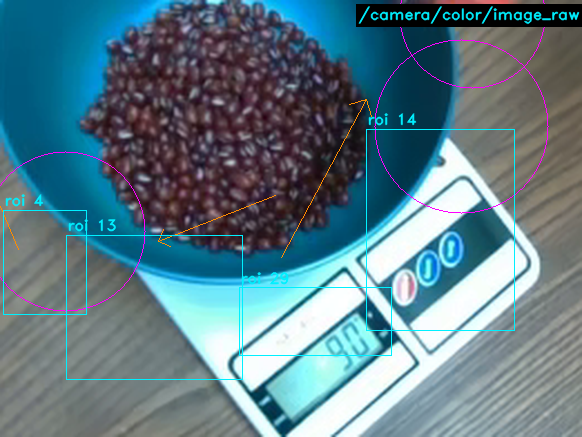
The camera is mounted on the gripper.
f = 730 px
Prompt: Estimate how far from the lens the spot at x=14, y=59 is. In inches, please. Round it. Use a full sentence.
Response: From where the picture was taken, the spot at x=14, y=59 is about 11 in away.

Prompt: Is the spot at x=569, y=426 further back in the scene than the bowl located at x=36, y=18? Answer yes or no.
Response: Yes

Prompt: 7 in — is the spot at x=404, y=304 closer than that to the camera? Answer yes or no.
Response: No

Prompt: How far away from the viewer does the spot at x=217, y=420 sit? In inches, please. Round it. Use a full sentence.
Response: The spot at x=217, y=420 is at a depth of 13 in.

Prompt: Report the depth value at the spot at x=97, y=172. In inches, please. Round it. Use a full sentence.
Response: Along the camera's viewing axis, the spot at x=97, y=172 is 12 in out.

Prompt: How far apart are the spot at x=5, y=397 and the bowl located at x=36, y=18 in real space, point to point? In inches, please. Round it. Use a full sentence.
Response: The direct distance between the spot at x=5, y=397 and the bowl located at x=36, y=18 works out to 6 in.

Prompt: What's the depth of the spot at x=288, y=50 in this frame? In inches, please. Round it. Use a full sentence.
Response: From the viewpoint of this photo, the spot at x=288, y=50 is 13 in away.

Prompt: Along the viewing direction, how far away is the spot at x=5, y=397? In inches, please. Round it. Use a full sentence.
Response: The spot at x=5, y=397 appears at a camera distance of 13 in.

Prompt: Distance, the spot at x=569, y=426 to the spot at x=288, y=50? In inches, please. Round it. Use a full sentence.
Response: A string stretched from the spot at x=569, y=426 to the spot at x=288, y=50 would measure 9 in.

